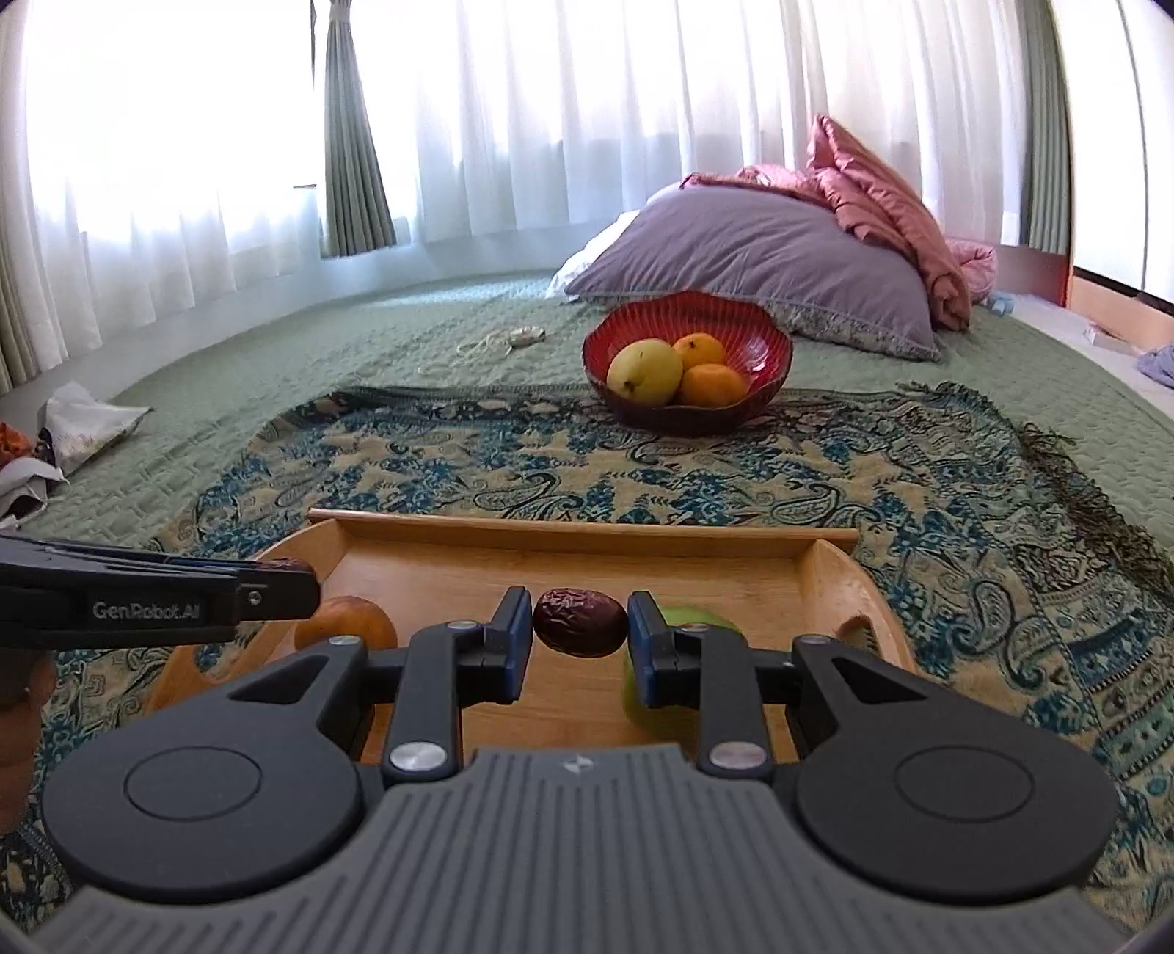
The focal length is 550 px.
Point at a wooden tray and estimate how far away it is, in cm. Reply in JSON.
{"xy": [780, 584], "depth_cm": 29.8}
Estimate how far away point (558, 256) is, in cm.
162.6
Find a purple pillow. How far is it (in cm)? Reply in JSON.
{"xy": [780, 253], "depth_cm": 81.8}
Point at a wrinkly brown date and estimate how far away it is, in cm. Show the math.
Location: (585, 624)
Opposite edges: (576, 656), (583, 590)
Apparent span = √((583 − 576)² + (656 − 590)²) = 66 px
True span ≈ 1.6 cm
Depth = focal length × true span ÷ apparent span = 550 × 1.6 ÷ 66 = 13.3 cm
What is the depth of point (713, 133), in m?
1.317
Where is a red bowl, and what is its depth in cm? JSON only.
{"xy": [760, 349], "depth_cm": 54.8}
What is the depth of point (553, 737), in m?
0.221
